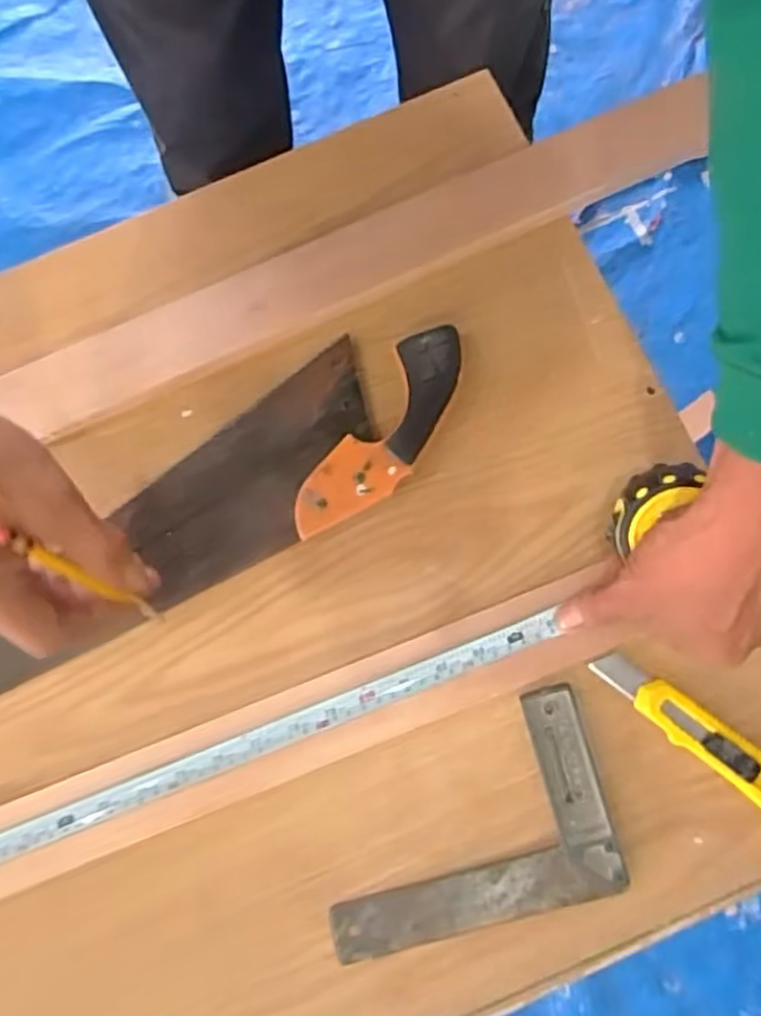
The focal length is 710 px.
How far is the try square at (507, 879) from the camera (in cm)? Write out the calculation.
Endpoints: (329, 911), (615, 835)
Actual span ≈ 18.5 cm
Span in pixels = √((615 − 329)² + (911 − 835)²) = 296 px
Depth = focal length × actual span / span in pixels = 710 × 18.5 / 296 = 44.4 cm
